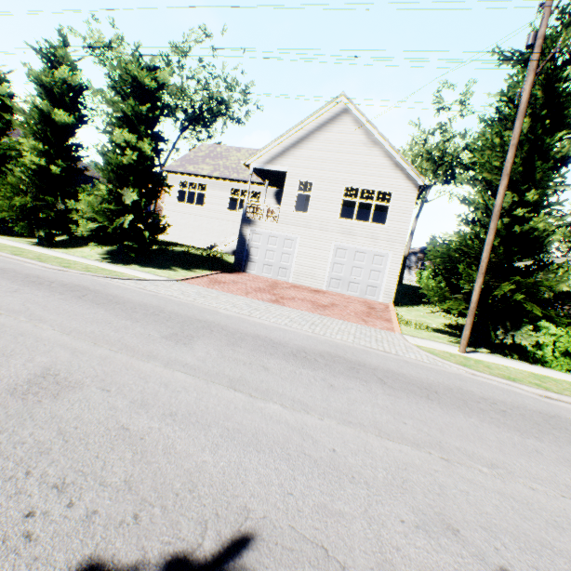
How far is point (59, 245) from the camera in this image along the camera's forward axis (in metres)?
18.6

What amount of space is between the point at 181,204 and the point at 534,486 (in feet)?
89.8

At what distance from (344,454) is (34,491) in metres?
2.93

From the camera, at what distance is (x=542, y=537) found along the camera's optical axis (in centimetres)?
284

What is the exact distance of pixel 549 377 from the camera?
8776 mm

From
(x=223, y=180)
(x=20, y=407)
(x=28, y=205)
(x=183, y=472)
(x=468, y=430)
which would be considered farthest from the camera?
(x=223, y=180)

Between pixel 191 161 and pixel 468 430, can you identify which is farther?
pixel 191 161

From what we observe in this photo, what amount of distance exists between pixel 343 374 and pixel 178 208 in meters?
24.4

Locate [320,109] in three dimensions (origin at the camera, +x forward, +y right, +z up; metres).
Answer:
(17.14, 2.03, 10.26)

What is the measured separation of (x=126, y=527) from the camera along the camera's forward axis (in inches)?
87.7

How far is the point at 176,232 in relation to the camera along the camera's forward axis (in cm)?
2645

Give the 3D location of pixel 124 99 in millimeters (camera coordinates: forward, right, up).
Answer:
(15185, -8258, 9561)

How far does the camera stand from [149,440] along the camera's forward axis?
3.17 metres

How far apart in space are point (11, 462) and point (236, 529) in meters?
2.02

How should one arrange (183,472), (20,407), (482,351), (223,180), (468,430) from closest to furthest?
(183,472) → (20,407) → (468,430) → (482,351) → (223,180)

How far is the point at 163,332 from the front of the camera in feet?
21.5

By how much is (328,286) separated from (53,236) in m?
16.5

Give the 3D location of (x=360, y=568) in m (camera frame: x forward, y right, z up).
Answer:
(2.24, 0.56, -2.11)

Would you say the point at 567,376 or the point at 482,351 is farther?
the point at 482,351

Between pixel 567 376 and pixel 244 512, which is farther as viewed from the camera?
pixel 567 376

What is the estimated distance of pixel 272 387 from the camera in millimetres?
4916

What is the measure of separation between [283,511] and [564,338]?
1144 centimetres

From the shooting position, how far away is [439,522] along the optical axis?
2.80 metres
